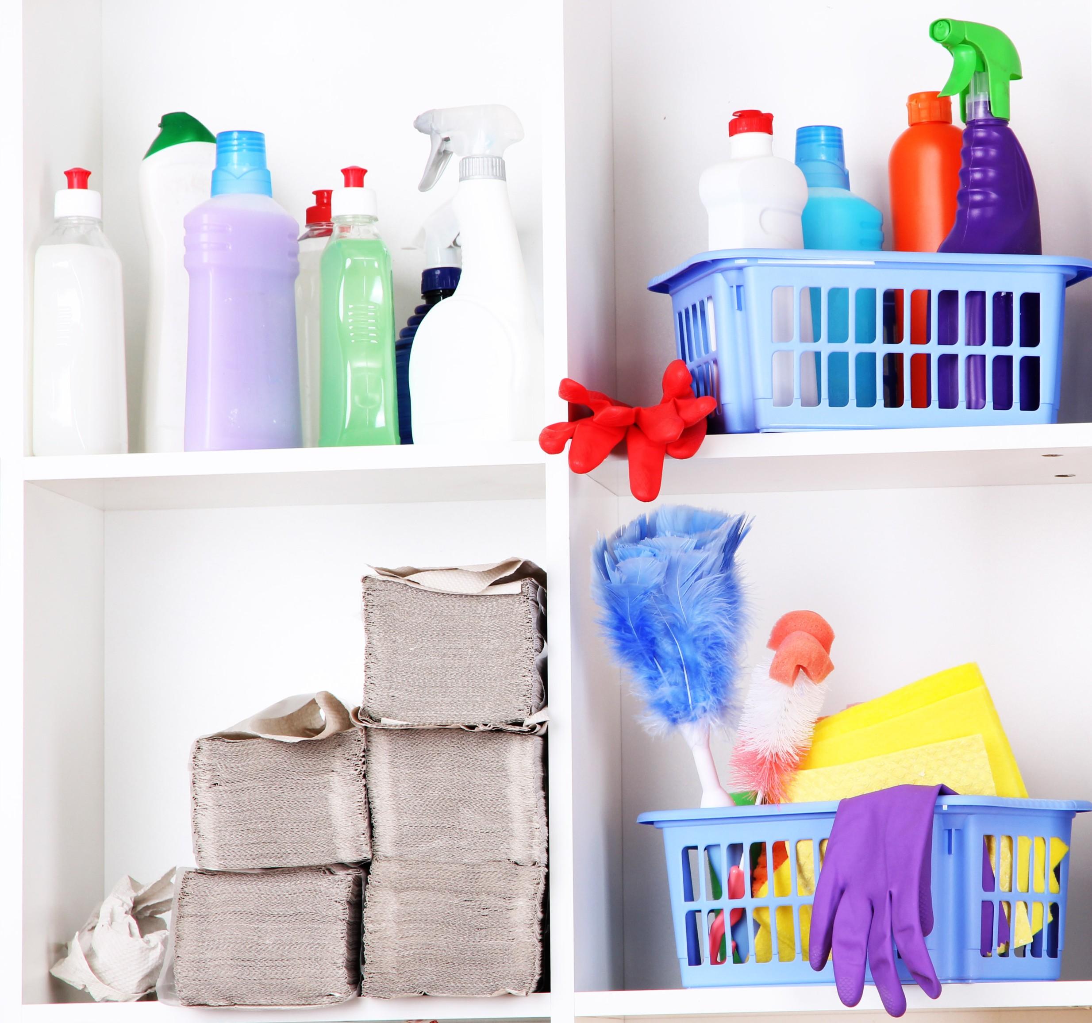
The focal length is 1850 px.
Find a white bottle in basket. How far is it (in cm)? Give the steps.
Pixel: (761, 224)
Edges: (737, 110), (803, 403)
Apparent size = √((803 - 737)² + (403 - 110)²) = 300 px
Real size ≈ 22.7 cm
Depth = focal length × real size / apparent size = 1850 × 22.7 / 300 = 140.0 cm
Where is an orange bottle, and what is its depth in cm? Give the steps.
Pixel: (923, 209)
Edges: (914, 407), (929, 93)
Apparent size = √((929 - 914)² + (407 - 93)²) = 314 px
Real size ≈ 25.2 cm
Depth = focal length × real size / apparent size = 1850 × 25.2 / 314 = 148.5 cm
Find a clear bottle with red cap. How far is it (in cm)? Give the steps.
Pixel: (78, 331)
Edges: (75, 167), (80, 453)
Apparent size = √((80 - 75)² + (453 - 167)²) = 286 px
Real size ≈ 22.4 cm
Depth = focal length × real size / apparent size = 1850 × 22.4 / 286 = 144.9 cm
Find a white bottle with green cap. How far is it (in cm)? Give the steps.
Pixel: (166, 270)
Edges: (159, 450), (179, 113)
Apparent size = √((179 - 159)² + (450 - 113)²) = 338 px
Real size ≈ 27.8 cm
Depth = focal length × real size / apparent size = 1850 × 27.8 / 338 = 152.2 cm
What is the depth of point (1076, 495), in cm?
154.9
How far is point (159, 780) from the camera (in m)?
1.586
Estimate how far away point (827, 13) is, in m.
1.608
